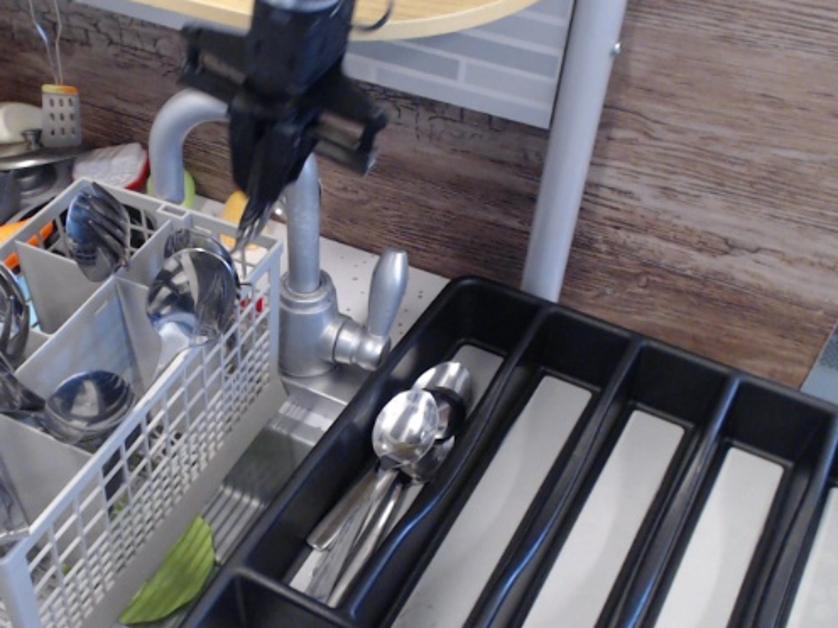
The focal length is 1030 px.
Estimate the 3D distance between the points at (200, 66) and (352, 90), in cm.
7.5
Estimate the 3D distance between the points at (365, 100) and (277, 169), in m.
0.052
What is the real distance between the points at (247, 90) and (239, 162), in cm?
3.6
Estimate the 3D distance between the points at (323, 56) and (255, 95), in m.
0.037
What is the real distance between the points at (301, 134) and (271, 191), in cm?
4.0
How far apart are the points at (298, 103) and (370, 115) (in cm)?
3.6
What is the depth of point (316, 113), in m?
0.462
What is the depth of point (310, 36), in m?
0.424
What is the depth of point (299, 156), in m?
0.471
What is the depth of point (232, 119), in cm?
46.9
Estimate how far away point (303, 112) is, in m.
0.458
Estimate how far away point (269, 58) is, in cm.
44.0
